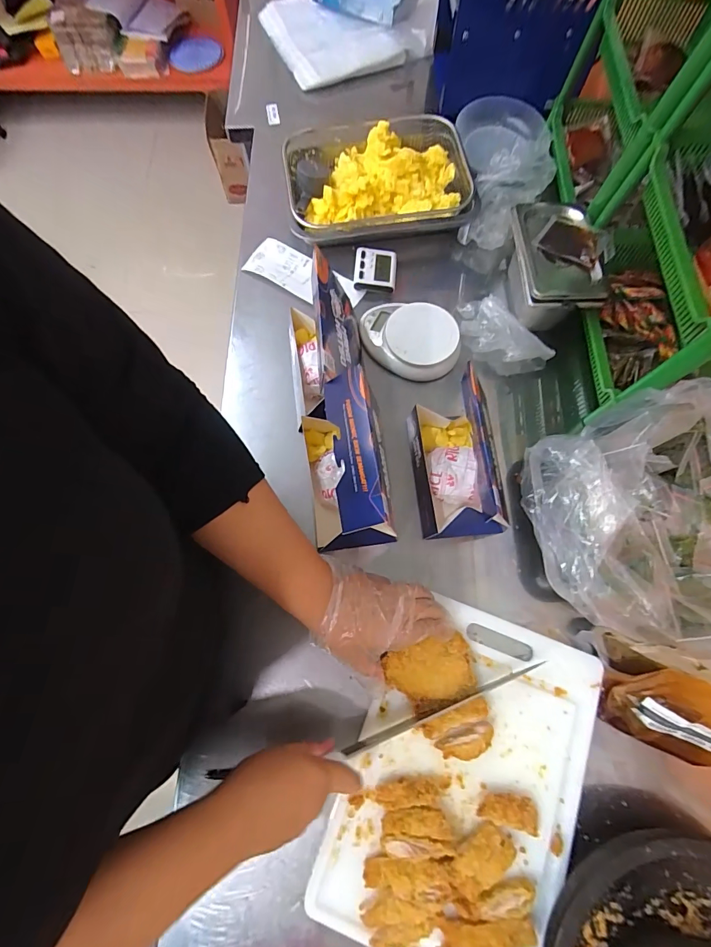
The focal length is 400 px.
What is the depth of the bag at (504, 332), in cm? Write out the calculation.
Opposite edges: (459, 306), (531, 372)
Real span ~ 15.2 cm
Apparent span = sqrt((531 - 459)**2 + (372 - 306)**2) = 98 px
Depth = focal length * real span / apparent span = 400 * 15.2 / 98 = 62.0 cm
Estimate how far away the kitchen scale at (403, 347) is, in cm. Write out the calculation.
Opposite edges: (361, 340), (460, 340)
Real span ~ 15.1 cm
Apparent span = 460 - 361 = 99 px
Depth = focal length * real span / apparent span = 400 * 15.1 / 99 = 61.0 cm
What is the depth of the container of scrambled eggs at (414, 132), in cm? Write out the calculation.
Opposite edges: (288, 198), (471, 172)
Real span ~ 30.9 cm
Apparent span = sqrt((471 - 288)**2 + (198 - 172)**2) = 185 px
Depth = focal length * real span / apparent span = 400 * 30.9 / 185 = 66.8 cm
